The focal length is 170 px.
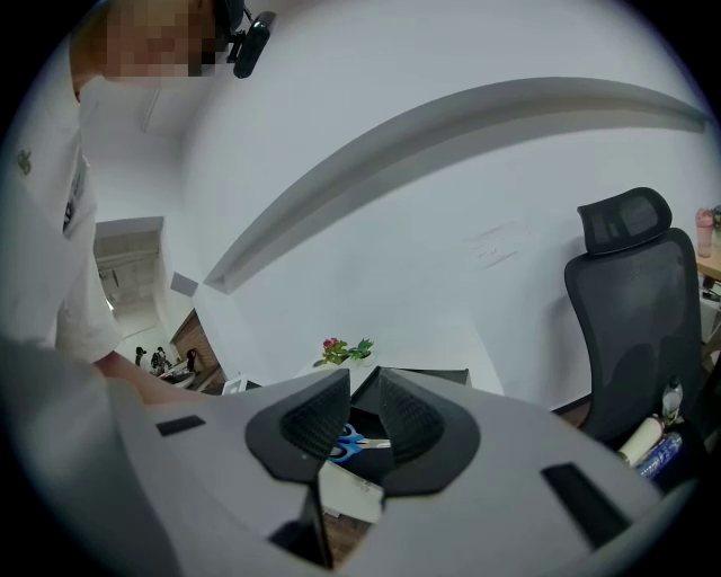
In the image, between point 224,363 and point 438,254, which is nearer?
point 438,254

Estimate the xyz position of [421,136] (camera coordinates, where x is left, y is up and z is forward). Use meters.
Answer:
(-0.202, 0.510, 0.452)

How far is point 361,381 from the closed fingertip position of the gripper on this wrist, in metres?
0.488

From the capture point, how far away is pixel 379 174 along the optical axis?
53.8 centimetres

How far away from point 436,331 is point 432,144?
2.210 feet

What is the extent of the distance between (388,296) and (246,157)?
87.2 centimetres

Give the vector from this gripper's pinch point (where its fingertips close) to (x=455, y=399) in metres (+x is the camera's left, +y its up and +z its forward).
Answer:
(-0.048, 0.003, -0.044)

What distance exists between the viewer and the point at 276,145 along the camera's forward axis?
495 mm

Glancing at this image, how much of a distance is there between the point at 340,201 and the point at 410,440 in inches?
27.03

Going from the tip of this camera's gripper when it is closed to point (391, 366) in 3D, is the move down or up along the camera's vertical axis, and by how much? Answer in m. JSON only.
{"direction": "down", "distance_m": 0.215}

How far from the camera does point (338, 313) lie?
2.452 feet

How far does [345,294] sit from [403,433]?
64.3 centimetres

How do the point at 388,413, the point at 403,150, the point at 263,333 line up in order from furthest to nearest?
the point at 263,333
the point at 403,150
the point at 388,413

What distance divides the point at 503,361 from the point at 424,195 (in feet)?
2.318

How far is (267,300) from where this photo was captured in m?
0.900

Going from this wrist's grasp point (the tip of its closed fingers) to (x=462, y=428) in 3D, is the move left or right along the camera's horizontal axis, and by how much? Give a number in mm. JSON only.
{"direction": "right", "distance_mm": 42}

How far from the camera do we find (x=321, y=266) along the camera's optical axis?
0.715 meters

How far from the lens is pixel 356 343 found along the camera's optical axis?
2.476 ft

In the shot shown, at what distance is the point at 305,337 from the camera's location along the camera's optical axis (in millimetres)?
862

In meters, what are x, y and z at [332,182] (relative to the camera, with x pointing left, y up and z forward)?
(0.113, 0.401, 0.587)

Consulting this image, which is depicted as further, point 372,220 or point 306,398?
point 372,220

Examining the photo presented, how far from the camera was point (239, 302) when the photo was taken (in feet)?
3.364

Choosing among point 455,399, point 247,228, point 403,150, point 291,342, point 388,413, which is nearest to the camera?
point 455,399

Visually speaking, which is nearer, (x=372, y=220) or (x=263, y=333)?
(x=372, y=220)

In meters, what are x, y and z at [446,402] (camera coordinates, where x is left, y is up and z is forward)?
(-0.036, -0.050, 0.061)

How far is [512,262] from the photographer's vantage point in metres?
0.464

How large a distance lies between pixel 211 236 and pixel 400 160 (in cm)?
103.7
